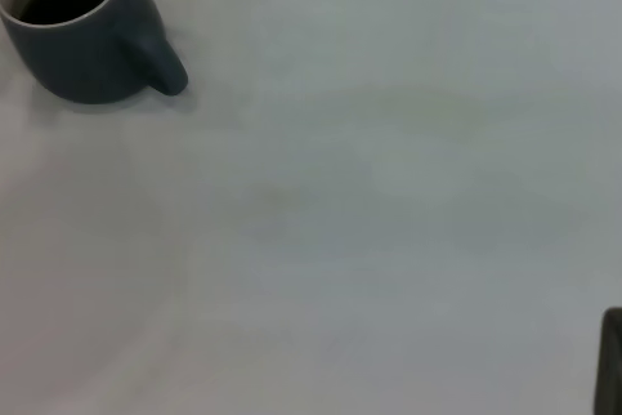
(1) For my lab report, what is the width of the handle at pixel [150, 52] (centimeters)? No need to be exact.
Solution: My estimate is 3 centimeters.
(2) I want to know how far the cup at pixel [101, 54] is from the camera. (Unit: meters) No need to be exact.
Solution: Looks like 0.51 meters.
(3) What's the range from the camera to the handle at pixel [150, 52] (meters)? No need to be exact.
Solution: About 0.52 meters.
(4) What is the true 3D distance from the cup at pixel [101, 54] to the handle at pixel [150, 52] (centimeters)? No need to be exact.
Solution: 3 centimeters or so.
